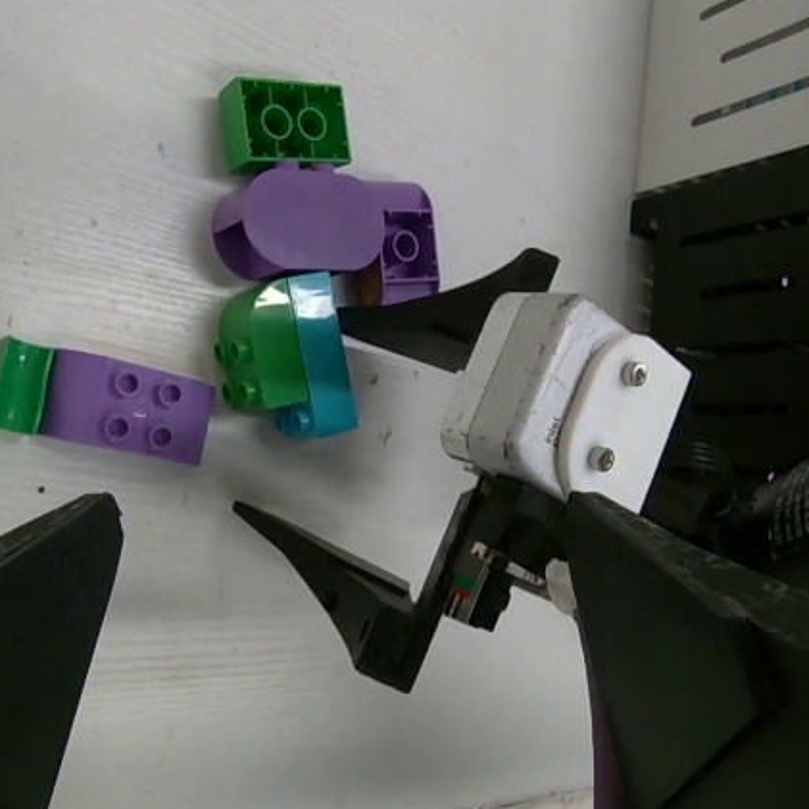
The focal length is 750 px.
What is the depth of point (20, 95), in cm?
26.0
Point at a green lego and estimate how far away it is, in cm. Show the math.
Position in the image: (277, 120)
Edges: (223, 126), (344, 118)
Apparent size = sqrt((344 - 223)**2 + (126 - 118)**2) = 121 px
Physical size ~ 5.1 cm
Depth = focal length * physical size / apparent size = 750 * 5.1 / 121 = 31.6 cm
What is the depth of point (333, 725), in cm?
33.6
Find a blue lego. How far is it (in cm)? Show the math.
Position in the image: (329, 416)
Edges: (316, 273), (316, 437)
Apparent size = 437 - 273 = 164 px
Physical size ~ 6.3 cm
Depth = focal length * physical size / apparent size = 750 * 6.3 / 164 = 28.8 cm
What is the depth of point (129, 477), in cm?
28.4
